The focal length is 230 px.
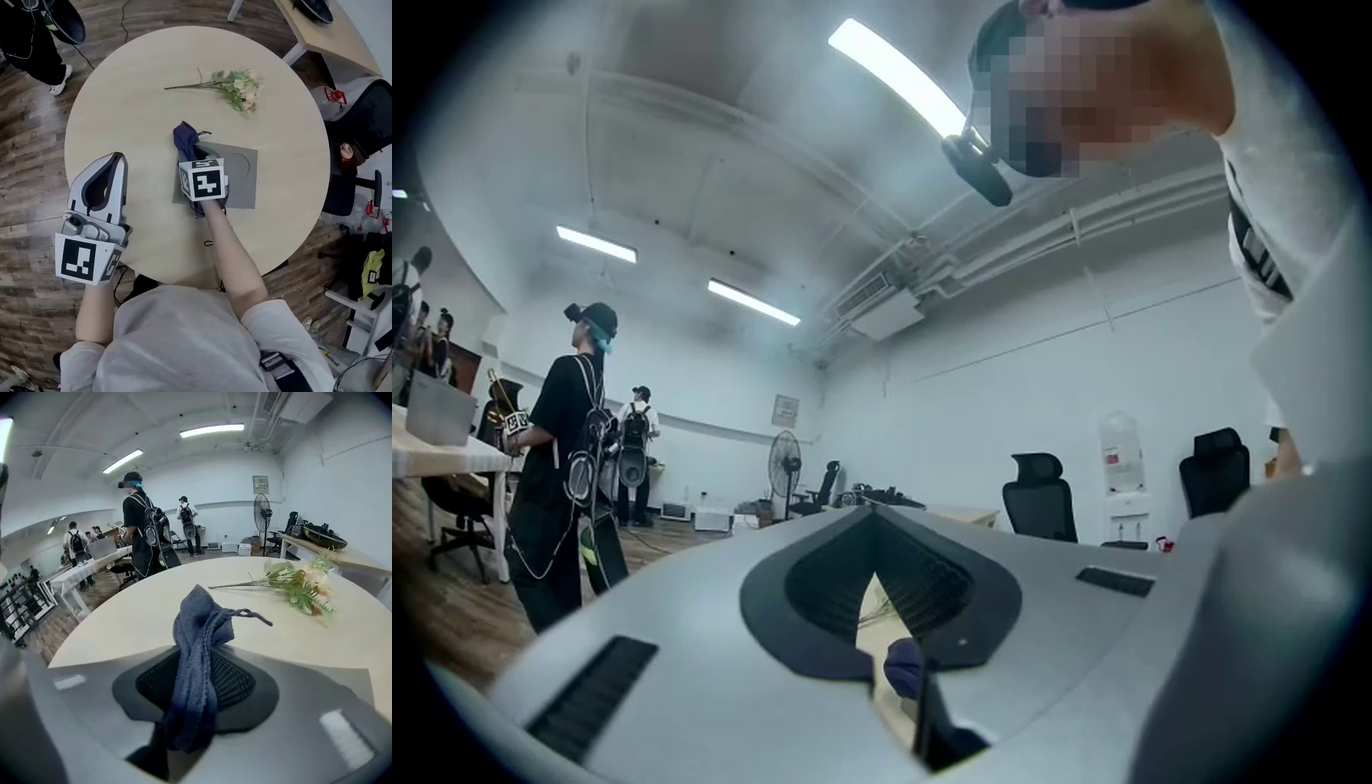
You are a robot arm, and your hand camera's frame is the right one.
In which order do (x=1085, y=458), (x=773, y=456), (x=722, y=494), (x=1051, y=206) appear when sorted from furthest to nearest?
(x=722, y=494)
(x=773, y=456)
(x=1051, y=206)
(x=1085, y=458)

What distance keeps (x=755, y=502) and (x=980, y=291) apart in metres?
4.719

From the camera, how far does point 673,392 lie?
3.040 metres

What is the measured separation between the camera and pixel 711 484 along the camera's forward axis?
3210mm

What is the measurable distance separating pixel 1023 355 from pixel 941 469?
1441 millimetres

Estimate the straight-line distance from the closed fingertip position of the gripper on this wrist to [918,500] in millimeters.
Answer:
2663

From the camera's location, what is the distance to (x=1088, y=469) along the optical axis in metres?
1.356

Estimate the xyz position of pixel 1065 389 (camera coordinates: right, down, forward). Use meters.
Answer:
(1.570, -0.014, 1.623)

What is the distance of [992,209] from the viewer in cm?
179.0

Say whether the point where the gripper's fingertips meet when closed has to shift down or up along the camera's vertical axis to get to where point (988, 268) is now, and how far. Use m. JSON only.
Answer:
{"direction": "up", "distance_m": 1.247}

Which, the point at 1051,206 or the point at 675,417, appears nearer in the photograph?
the point at 1051,206

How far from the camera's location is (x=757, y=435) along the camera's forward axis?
3.934m

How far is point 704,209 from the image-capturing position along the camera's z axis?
6.077 feet

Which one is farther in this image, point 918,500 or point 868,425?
point 868,425

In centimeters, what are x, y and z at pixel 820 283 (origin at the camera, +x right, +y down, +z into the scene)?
(-84.0, -156.9, 313.1)

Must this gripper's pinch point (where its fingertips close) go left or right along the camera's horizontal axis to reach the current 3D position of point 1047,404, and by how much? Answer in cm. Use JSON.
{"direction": "right", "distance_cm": 144.0}

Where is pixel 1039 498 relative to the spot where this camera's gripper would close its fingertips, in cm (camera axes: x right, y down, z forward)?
(81.1, 49.7, 87.1)

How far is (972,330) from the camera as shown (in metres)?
2.468

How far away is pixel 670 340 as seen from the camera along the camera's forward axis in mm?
3059

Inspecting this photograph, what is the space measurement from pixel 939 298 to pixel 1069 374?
1.839 metres

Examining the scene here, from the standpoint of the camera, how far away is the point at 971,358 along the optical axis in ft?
7.906

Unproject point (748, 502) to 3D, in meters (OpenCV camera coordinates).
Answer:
(-2.311, 1.970, 3.570)

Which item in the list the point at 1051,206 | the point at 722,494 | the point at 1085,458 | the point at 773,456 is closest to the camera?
the point at 1085,458

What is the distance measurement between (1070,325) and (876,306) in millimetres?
2103

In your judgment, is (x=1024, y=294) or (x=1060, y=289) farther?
(x=1024, y=294)

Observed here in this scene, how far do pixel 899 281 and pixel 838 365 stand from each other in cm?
244.4

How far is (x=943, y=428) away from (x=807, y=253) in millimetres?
2717
